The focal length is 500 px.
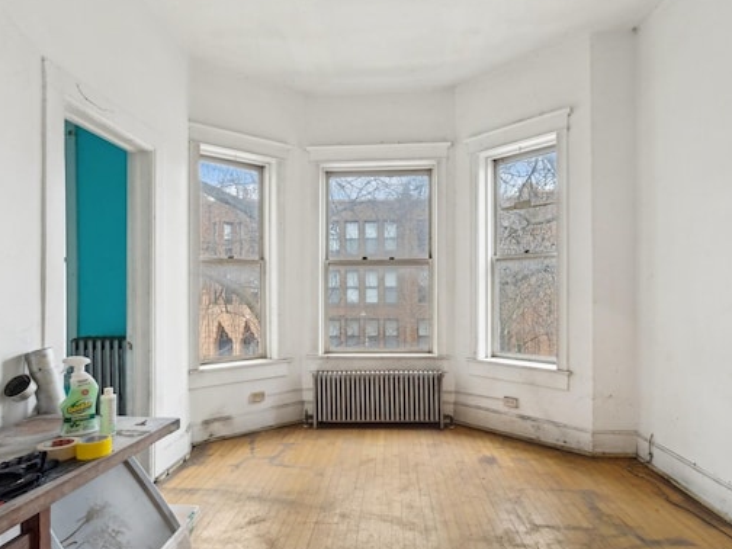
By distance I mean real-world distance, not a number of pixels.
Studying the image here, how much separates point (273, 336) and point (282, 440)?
0.94 metres

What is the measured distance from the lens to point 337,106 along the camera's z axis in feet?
15.8

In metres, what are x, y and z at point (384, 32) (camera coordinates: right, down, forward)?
(0.14, -1.78, 3.76)

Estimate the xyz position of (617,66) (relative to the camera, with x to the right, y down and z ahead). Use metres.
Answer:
(1.87, -1.55, 3.75)

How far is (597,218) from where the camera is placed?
3.74 m

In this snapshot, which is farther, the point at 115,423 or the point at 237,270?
the point at 237,270

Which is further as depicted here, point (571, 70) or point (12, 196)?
point (571, 70)

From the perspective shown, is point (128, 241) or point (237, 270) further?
point (237, 270)

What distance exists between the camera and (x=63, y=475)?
1.42 metres

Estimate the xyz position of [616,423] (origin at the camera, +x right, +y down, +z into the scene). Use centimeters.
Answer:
(187, 111, 368)

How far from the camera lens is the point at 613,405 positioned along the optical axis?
12.1 feet

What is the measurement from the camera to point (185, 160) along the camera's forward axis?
12.8ft

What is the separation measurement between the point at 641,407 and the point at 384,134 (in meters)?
3.16

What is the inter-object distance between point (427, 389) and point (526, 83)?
2775mm

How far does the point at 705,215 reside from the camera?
293 centimetres

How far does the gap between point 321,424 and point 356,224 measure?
1919mm

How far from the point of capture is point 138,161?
339cm

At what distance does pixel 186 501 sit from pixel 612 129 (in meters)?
3.88

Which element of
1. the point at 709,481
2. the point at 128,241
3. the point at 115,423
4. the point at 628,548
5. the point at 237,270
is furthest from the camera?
the point at 237,270

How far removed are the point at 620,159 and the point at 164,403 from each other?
147 inches

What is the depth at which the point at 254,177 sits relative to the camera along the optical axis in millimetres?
4662

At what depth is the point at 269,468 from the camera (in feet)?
11.7

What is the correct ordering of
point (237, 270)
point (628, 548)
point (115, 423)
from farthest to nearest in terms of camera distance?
point (237, 270) → point (628, 548) → point (115, 423)
